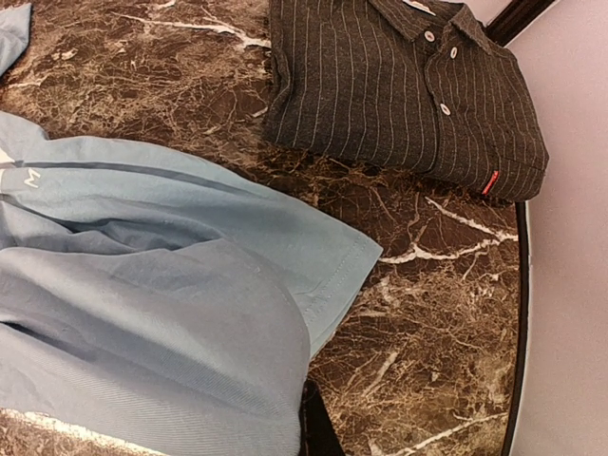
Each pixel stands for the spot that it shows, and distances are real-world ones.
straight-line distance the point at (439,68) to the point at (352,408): 0.29 meters
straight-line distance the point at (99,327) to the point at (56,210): 0.10 meters
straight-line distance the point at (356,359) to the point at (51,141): 0.27 meters
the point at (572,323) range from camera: 0.25 meters
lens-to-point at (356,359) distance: 0.22 meters
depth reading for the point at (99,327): 0.13 meters
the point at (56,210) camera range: 0.18 meters
